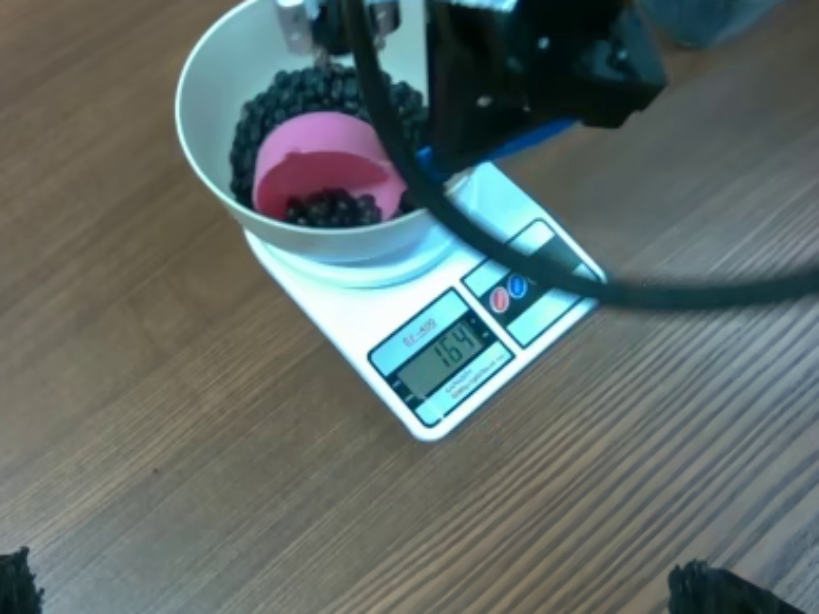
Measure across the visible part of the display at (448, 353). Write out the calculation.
Physical size ~ 5.1 cm
Endpoints: (407, 388), (473, 332)
Size in pixels = sqrt((473 - 407)**2 + (388 - 332)**2) = 87 px
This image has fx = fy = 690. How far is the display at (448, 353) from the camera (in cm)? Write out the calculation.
Distance from the camera = focal length * physical size / size in pixels = 690 * 5.1 / 87 = 40.4 cm
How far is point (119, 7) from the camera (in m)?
0.512
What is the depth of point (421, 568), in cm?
36.8
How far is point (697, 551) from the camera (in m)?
0.369
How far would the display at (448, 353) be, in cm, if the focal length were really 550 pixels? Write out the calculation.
Distance from the camera = focal length * physical size / size in pixels = 550 * 5.1 / 87 = 32.2 cm
